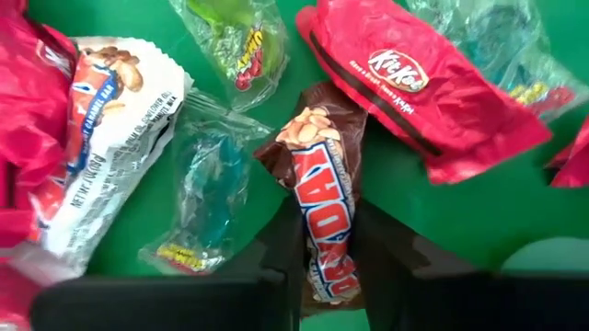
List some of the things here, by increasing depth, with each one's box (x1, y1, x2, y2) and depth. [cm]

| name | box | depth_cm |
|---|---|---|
| red candy wrapper | [255, 83, 367, 304] | 8.8 |
| red candy wrapper | [296, 0, 551, 184] | 8.9 |
| red candy wrapper | [0, 0, 76, 248] | 9.3 |
| blue candy in clear wrapper | [408, 0, 589, 122] | 10.3 |
| red candy wrapper | [547, 117, 589, 188] | 10.5 |
| green candy in clear wrapper | [169, 0, 288, 111] | 10.5 |
| blue candy in clear wrapper | [140, 90, 270, 274] | 11.2 |

